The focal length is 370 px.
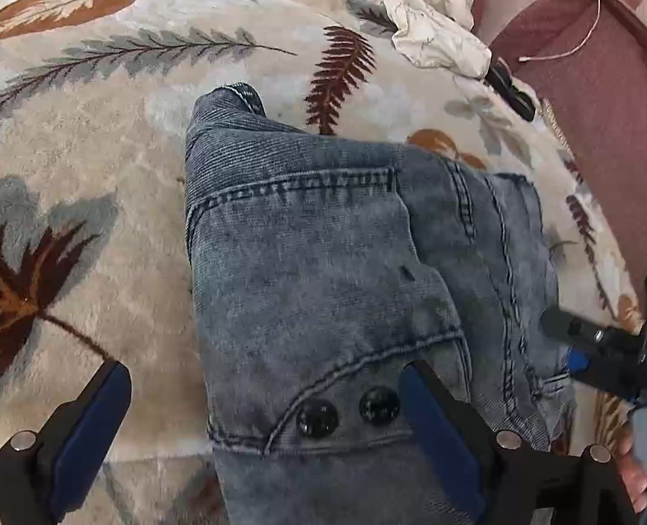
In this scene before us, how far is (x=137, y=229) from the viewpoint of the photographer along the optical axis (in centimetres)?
15.9

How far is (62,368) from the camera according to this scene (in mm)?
114

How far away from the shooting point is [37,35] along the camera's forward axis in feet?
0.587

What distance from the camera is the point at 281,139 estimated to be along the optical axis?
15.6 centimetres

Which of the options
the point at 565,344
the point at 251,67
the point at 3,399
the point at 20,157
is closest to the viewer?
the point at 3,399

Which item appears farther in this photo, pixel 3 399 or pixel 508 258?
pixel 508 258

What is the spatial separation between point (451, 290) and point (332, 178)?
0.237 feet

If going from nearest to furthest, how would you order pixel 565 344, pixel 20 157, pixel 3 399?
pixel 3 399, pixel 20 157, pixel 565 344

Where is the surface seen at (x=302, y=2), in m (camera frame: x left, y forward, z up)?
(0.011, 0.359, 0.313)

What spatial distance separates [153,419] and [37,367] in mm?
53

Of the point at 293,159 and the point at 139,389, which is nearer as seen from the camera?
the point at 139,389

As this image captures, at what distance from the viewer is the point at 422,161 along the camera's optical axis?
18.1 centimetres

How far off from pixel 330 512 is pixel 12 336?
0.145 meters

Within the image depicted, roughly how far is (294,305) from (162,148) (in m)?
0.123

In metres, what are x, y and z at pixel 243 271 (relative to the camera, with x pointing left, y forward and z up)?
(0.031, 0.140, -0.003)

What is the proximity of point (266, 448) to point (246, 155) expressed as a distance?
12.0 cm

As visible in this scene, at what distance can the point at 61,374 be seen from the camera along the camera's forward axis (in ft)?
0.369

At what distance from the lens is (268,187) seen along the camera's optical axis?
5.94 inches

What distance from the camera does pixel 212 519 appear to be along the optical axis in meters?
0.116

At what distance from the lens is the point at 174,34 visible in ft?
0.783

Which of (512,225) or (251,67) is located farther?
(251,67)

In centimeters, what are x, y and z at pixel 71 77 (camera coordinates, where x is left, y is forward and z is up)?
(16.2, 17.8, 12.7)

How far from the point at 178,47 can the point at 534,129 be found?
528mm
